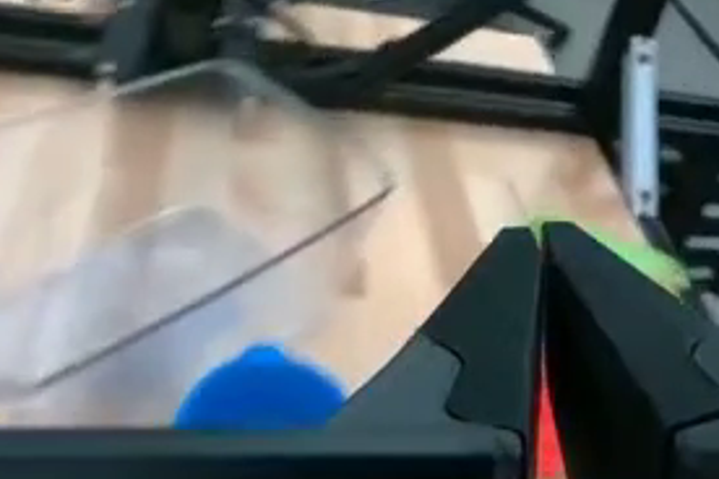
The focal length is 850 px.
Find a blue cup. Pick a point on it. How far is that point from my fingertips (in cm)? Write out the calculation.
Where the fingertips would meet: at (536, 263), depth: about 11.0 cm
Blue cup: at (261, 394), depth: about 41.3 cm
Forward = object depth - fingertip depth = 41.3 - 11.0 = 30.3 cm
Right of the fingertips: about -10.7 cm
Down from the fingertips: about 11.8 cm
Total distance = sqrt(forward^2 + right^2 + down^2) = sqrt(30.3^2 + (-10.7)^2 + 11.8^2) = 34.2 cm
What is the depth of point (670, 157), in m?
0.824
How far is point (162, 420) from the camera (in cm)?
42.2
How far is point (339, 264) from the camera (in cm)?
55.3
